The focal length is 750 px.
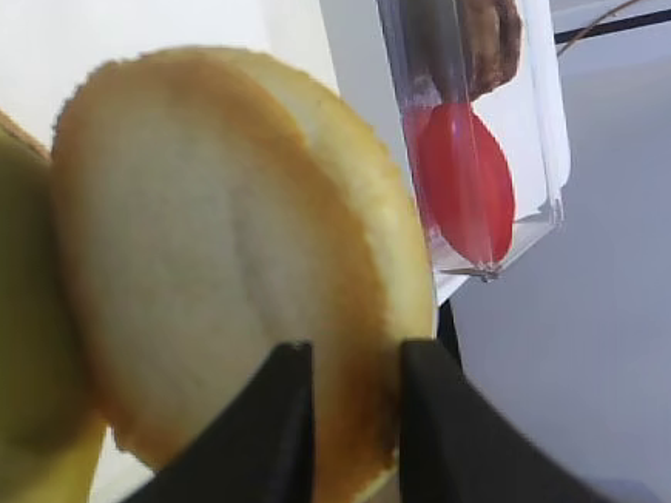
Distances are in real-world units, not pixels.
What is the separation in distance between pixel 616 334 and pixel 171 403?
5.705 feet

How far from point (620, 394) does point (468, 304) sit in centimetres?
42.3

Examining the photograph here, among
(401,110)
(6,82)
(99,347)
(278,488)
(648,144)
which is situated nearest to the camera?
(278,488)

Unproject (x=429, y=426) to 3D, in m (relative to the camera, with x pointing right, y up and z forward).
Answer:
(0.011, -0.021, 0.091)

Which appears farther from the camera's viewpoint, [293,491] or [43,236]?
[43,236]

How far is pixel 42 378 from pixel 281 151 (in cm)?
7.4

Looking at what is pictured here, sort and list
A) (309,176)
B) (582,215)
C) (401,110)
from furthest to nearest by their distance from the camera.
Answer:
1. (582,215)
2. (401,110)
3. (309,176)

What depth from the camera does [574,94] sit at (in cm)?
159.4

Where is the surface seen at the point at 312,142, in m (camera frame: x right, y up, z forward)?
(-0.004, 0.017, 0.121)

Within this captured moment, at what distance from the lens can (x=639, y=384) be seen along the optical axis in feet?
5.730

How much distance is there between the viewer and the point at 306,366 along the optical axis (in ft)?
0.355

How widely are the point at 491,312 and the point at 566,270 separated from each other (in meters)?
0.246

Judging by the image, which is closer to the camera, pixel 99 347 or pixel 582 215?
pixel 99 347

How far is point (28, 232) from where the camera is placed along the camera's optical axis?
155 mm

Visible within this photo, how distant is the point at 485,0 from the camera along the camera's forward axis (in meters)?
0.340

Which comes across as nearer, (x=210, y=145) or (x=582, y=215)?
(x=210, y=145)

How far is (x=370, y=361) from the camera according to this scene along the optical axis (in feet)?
0.394

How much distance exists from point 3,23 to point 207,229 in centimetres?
11.0

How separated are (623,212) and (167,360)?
162.5cm

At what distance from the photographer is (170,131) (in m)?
0.129

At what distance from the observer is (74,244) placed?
0.147 m

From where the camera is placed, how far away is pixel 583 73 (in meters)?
1.058

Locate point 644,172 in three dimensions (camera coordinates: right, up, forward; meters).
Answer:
(0.641, 0.165, 1.568)
